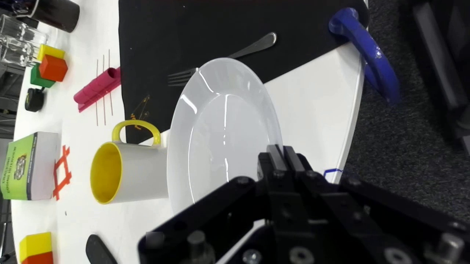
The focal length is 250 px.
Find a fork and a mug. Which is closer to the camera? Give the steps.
Fork: at (178, 79), depth: about 40.3 cm
Mug: at (127, 175), depth: about 31.2 cm
Depths: 31.2 < 40.3
Answer: mug
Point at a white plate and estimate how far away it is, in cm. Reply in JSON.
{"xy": [224, 129], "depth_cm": 24.7}
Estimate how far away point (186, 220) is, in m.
0.094
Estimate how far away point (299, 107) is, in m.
0.286
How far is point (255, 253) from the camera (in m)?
0.077
